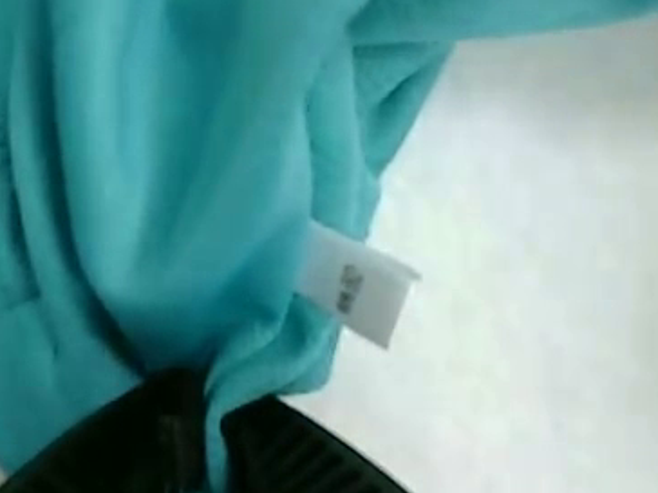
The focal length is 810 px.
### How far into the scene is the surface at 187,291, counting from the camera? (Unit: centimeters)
11.7 centimeters.

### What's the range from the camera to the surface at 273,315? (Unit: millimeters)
Maybe 121 millimeters.

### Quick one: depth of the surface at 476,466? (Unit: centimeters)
Roughly 12.7 centimeters from the viewpoint.

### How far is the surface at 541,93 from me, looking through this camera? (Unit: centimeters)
About 11.6 centimeters from the camera.

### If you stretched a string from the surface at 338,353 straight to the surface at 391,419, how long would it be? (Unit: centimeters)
roughly 1.3 centimeters

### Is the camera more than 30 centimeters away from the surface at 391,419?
No.

